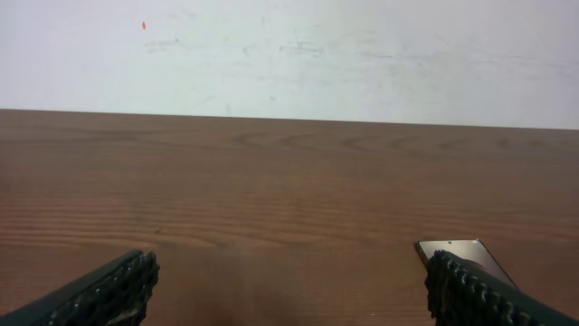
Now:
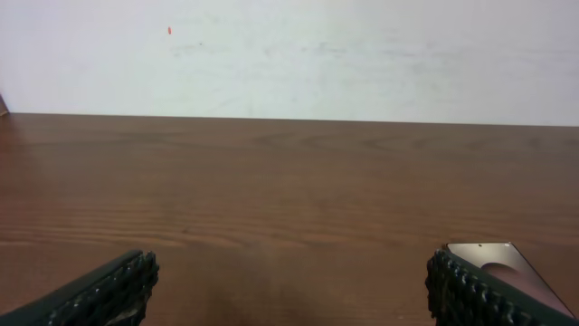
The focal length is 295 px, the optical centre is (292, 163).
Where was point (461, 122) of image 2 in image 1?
[435, 123]
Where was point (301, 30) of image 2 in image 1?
[280, 29]
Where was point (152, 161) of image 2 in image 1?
[124, 160]
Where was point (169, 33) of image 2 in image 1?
[144, 28]
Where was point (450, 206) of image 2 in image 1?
[422, 204]
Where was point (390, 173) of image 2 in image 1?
[366, 172]
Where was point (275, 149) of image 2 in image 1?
[253, 149]
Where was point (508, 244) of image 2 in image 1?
[476, 241]
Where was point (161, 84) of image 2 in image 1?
[135, 81]
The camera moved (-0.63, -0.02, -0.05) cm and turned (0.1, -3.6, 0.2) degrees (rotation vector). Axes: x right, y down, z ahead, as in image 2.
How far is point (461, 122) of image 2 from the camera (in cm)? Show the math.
Same point in image 1: (435, 123)
Lens distortion: small
Without the rotation = (435, 123) rotated by (-0.1, 3.6, -0.2) degrees = (458, 122)
Shift in x = 458 - 461 = -3 px, too small to triangulate
Depth by eye ≈ 63.2 cm
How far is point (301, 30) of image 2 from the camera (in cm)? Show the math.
Same point in image 1: (280, 29)
Lens distortion: small
Without the rotation = (280, 29) rotated by (-0.1, 3.6, -0.2) degrees = (298, 30)
Shift in x = 298 - 301 = -3 px, too small to triangulate
Depth by eye ≈ 53.2 cm
